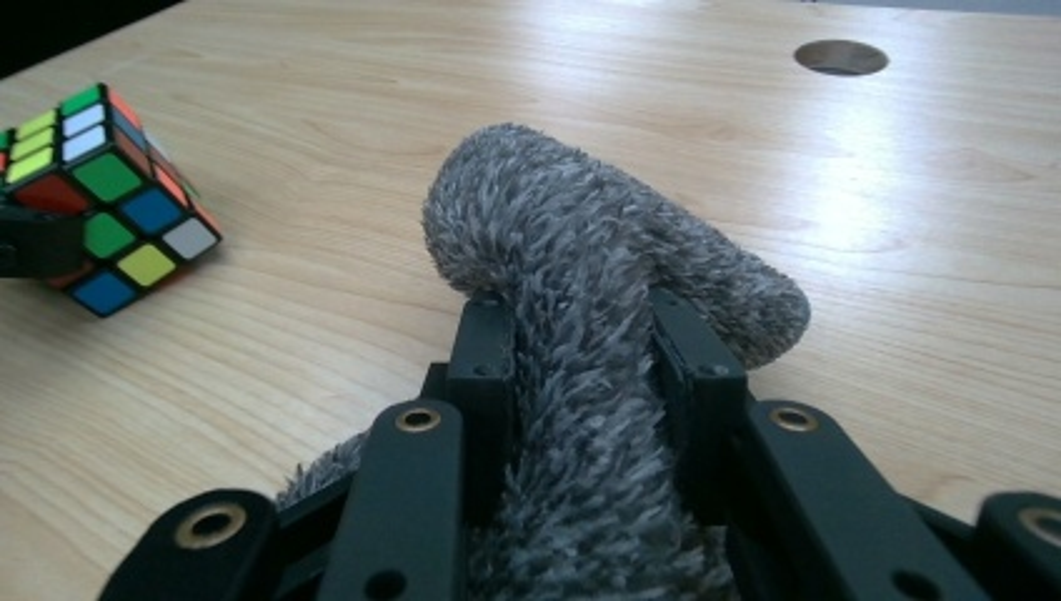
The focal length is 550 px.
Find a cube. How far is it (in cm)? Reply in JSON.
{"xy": [108, 201], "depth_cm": 19.3}
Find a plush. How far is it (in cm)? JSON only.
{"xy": [589, 251], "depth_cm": 9.0}
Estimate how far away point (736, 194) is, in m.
0.235
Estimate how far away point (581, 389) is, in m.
0.079
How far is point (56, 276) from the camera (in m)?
0.190
